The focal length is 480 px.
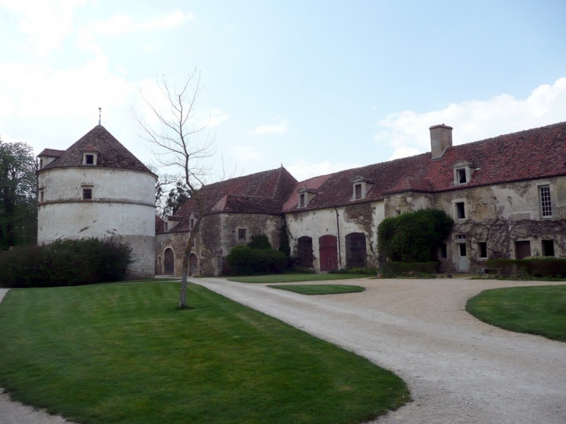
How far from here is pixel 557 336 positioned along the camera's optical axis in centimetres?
898

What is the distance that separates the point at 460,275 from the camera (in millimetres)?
25609

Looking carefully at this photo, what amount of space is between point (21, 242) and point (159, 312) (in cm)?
3364

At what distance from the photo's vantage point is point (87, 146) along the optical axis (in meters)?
32.0

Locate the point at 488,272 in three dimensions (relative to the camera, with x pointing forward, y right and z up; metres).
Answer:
(24.64, 10.48, -3.09)

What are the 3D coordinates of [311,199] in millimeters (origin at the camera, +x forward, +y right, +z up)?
(36344, 2134, 935)

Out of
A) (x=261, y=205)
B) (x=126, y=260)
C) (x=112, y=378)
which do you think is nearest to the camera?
(x=112, y=378)

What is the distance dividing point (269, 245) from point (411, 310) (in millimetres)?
23720

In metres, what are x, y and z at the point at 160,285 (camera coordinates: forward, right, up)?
(22.73, -5.76, -3.47)

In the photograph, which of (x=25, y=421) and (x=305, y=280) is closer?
(x=25, y=421)

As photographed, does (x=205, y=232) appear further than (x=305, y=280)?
Yes

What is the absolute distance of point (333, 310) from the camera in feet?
43.0

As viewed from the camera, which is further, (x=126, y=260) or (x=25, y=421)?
(x=126, y=260)

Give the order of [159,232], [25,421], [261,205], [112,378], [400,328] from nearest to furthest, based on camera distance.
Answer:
[25,421], [112,378], [400,328], [261,205], [159,232]

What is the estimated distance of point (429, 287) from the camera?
18.4 m

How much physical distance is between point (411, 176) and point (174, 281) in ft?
52.2

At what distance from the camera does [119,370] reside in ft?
23.6

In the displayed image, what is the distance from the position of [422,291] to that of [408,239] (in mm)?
9686

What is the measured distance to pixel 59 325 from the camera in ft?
38.3

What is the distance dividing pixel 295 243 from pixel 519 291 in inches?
895

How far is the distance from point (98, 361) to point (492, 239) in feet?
75.5

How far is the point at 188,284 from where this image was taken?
23.4 meters

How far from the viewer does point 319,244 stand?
3484 centimetres
